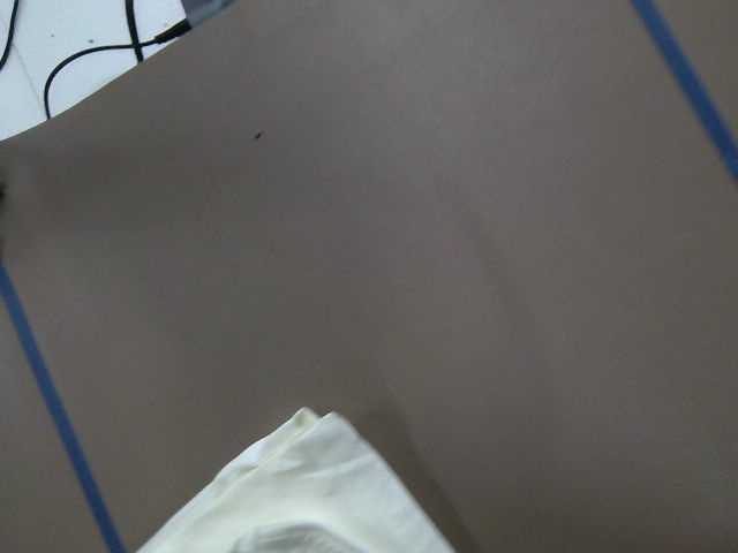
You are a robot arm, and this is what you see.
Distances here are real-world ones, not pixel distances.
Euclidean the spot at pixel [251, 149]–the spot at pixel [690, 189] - 0.249 metres
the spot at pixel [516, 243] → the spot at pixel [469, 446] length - 0.115 metres
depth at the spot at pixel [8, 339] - 0.328 metres
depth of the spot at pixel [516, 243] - 0.298 metres
